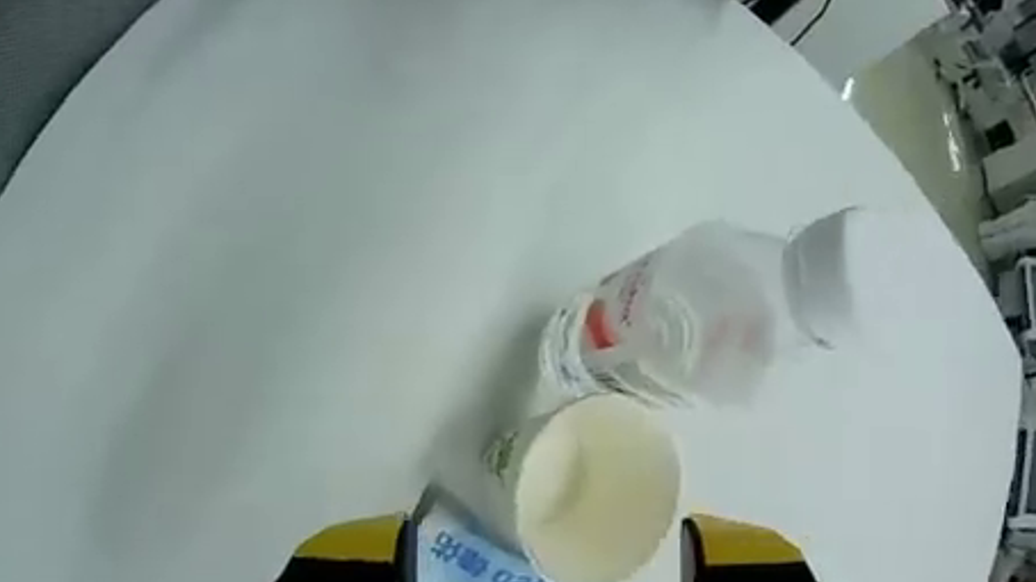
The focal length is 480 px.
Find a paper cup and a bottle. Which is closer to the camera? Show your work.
Paper cup: at (587, 496), depth: about 16.2 cm
Bottle: at (683, 329), depth: about 13.4 cm
Compare the depths: 13.4 < 16.2
Closer: bottle
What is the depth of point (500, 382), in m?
0.24
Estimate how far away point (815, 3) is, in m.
1.28
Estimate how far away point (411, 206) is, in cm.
24.2
